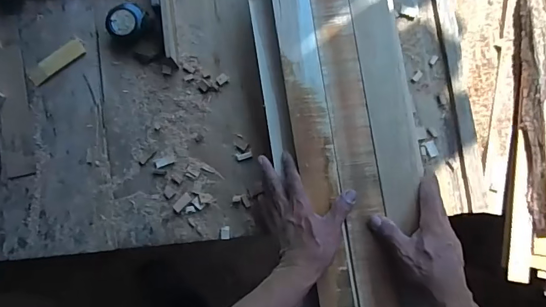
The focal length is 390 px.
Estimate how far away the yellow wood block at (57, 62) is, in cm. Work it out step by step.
Endpoints: (30, 80), (83, 43)
Real size: about 10.9 cm
Size in pixels = sqrt((83 - 30)^2 + (80 - 43)^2) = 65 px
Depth = focal length * real size / size in pixels = 390 * 10.9 / 65 = 65.4 cm
